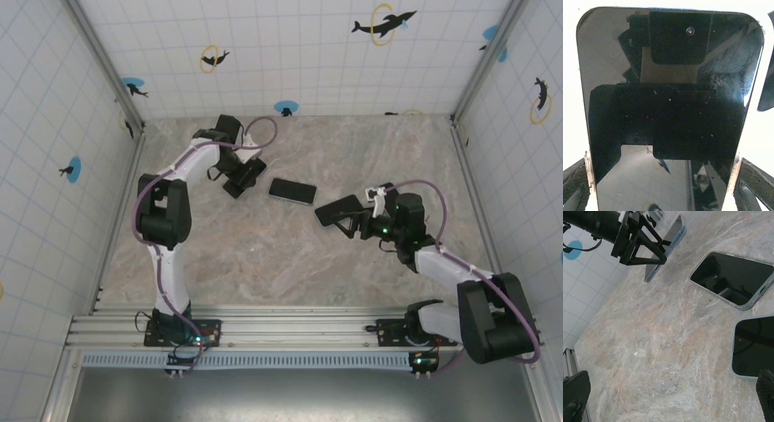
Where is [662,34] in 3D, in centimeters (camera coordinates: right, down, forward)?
(-0.2, -2.9, 7.0)

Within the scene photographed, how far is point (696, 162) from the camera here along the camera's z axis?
93 millimetres

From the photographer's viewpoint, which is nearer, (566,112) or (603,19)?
(603,19)

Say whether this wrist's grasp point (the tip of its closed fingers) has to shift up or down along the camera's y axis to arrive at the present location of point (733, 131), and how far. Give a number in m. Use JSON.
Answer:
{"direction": "up", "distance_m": 0.021}

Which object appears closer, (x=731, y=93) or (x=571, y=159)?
(x=731, y=93)

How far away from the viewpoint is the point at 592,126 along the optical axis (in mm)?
82

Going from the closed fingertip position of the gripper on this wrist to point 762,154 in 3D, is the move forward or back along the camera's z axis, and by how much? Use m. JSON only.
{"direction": "forward", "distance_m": 0.064}

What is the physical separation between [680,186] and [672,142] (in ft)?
0.105

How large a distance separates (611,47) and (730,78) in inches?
2.07

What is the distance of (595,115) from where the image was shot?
0.081 m

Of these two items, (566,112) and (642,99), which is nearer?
(642,99)

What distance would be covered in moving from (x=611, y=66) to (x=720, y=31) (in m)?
0.048

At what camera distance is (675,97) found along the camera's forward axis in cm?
8.0

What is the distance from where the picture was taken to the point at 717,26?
2.70 inches

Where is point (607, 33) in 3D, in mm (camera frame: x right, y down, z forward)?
(-26, -30, 71)

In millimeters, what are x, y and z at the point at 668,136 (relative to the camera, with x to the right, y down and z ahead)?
(0, 15, 86)

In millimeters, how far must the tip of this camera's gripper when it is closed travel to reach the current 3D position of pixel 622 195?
31

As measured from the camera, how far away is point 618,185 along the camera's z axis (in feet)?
0.314

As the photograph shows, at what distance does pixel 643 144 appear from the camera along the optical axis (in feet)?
0.286

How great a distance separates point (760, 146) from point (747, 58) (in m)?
0.114

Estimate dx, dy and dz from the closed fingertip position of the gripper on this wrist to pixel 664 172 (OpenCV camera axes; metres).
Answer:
(0.002, 0.004, 0.001)

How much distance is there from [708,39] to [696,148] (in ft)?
0.172

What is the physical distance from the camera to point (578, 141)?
0.153m

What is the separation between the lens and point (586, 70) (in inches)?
2.99
